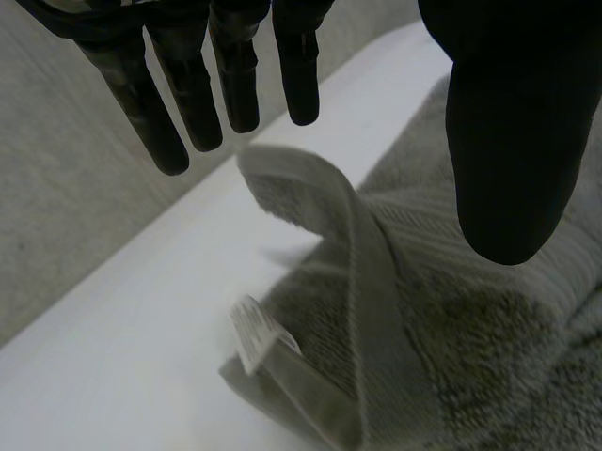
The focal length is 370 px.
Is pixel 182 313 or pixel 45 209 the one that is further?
pixel 45 209

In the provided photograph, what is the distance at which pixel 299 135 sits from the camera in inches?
22.97

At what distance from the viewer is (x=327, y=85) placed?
77.6 cm

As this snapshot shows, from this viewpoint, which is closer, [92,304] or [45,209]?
[92,304]

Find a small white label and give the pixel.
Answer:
[256, 336]

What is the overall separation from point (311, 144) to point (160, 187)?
1.032 ft

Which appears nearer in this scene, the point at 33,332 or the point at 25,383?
the point at 25,383

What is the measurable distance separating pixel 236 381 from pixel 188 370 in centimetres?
5.7

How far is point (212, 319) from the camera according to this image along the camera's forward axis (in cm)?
30.3

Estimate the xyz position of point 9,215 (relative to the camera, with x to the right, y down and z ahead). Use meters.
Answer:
(-0.439, -0.020, 0.550)

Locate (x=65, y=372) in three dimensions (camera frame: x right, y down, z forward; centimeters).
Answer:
(-24.0, 14.6, 37.1)

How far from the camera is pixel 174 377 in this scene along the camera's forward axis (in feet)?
0.889

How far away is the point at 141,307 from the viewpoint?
0.395 meters

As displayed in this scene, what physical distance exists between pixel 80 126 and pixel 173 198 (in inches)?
7.35

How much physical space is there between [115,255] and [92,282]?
0.068 m

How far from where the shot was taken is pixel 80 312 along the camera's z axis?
1.618 feet

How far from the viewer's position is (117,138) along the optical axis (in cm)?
61.8

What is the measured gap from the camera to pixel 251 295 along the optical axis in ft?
0.986
